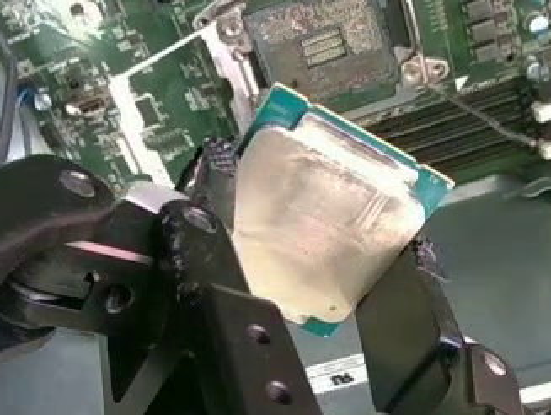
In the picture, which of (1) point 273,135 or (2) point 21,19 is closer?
(1) point 273,135

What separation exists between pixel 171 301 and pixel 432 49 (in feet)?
0.806

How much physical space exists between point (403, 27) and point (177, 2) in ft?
0.328

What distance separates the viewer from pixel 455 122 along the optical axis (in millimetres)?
327

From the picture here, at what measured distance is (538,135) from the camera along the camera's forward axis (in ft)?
1.048

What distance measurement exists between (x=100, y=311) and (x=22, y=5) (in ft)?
0.785

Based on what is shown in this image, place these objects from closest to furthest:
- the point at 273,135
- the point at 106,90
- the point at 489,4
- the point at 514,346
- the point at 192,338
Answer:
1. the point at 192,338
2. the point at 273,135
3. the point at 514,346
4. the point at 489,4
5. the point at 106,90

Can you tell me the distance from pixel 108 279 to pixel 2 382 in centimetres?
28.0

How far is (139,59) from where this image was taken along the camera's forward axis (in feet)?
1.033

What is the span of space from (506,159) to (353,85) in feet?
0.287

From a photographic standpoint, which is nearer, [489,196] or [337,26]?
[337,26]

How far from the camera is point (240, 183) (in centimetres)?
14.2

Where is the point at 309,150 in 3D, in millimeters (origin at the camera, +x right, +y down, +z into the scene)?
(7, -11, 138)

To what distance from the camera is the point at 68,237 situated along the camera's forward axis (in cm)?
9.8

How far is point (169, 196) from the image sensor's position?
0.409 feet

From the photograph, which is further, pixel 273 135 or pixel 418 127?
pixel 418 127

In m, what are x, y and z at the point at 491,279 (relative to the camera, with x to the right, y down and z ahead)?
(0.092, 0.031, 0.286)

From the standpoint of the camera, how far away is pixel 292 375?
82 millimetres

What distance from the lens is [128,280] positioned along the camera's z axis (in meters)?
0.107

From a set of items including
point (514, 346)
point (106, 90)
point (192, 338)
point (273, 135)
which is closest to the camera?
point (192, 338)

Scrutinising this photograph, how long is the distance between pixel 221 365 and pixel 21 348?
3.6cm

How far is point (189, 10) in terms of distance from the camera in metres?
0.303

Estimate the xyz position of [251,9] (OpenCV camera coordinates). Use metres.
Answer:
(-0.010, -0.086, 0.300)
